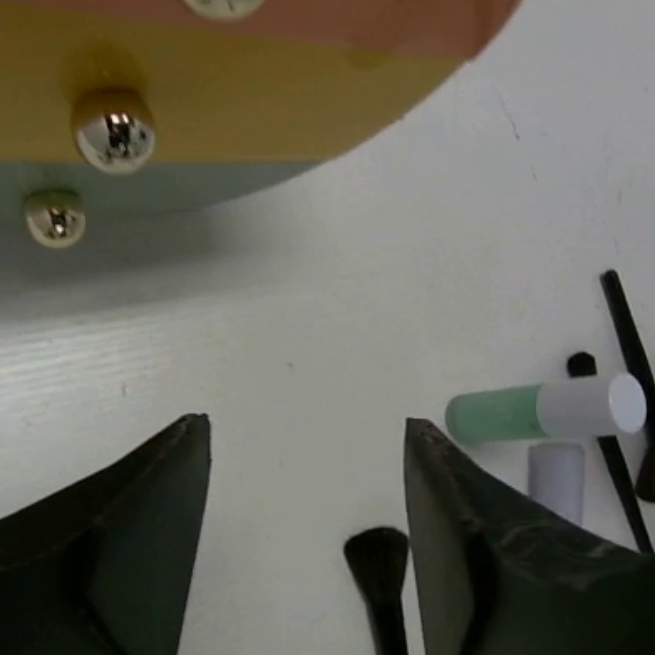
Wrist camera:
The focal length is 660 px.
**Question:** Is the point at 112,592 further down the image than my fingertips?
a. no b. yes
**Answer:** b. yes

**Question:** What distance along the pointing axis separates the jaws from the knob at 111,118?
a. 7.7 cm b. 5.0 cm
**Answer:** a. 7.7 cm

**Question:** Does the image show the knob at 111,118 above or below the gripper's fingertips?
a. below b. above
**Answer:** b. above

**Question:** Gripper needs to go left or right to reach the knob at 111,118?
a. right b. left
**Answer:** b. left

